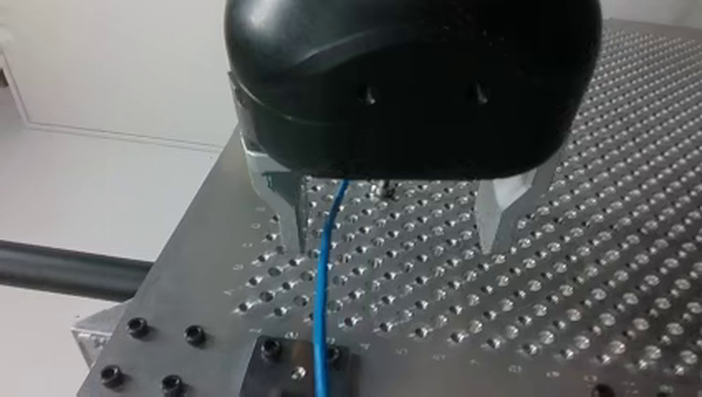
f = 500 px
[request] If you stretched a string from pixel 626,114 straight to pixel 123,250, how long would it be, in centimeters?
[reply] 117.6 cm
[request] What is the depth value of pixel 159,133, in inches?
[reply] 63.4 in
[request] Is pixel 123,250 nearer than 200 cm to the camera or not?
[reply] Yes
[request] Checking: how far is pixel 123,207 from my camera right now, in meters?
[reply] 1.407 m
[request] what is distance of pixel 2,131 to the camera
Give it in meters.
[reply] 1.638 m
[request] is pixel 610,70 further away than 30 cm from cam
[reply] Yes
